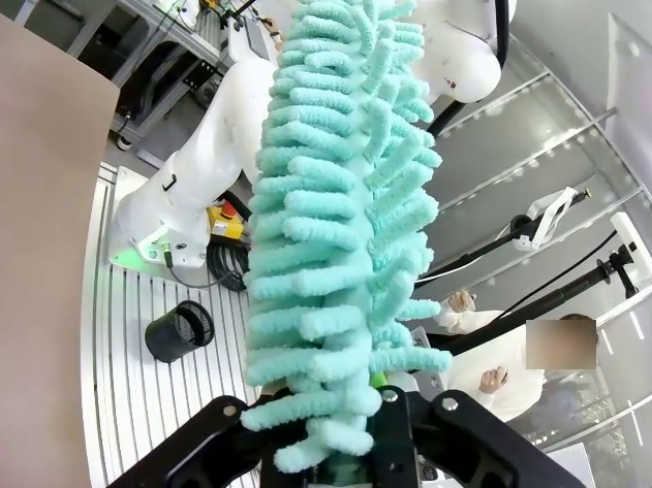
closer: pixel x=583, y=64 or pixel x=343, y=418	pixel x=343, y=418
pixel x=188, y=472 depth estimate	0.08 metres
pixel x=550, y=152 z-depth	1.95 metres
